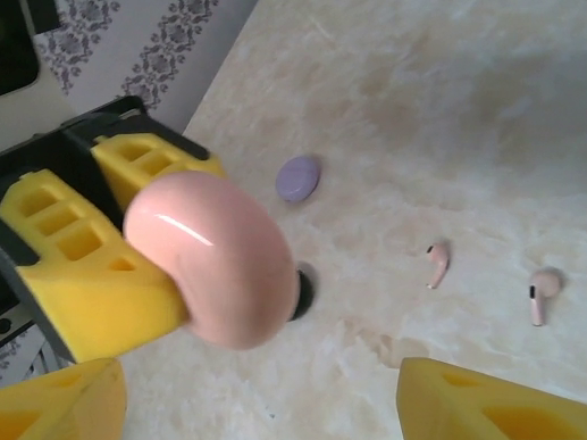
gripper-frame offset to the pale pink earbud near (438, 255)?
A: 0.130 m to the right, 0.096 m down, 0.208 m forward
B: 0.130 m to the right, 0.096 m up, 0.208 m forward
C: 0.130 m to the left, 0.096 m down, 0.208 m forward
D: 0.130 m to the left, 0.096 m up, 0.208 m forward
A
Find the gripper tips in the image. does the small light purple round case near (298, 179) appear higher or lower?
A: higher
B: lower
A
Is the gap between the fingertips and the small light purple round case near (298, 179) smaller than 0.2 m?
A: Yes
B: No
B
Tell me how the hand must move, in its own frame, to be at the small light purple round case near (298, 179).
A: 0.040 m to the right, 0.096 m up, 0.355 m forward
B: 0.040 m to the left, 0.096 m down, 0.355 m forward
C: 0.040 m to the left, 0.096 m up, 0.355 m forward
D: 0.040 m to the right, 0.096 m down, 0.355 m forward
D
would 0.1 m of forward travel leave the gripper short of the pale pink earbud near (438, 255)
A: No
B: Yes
B
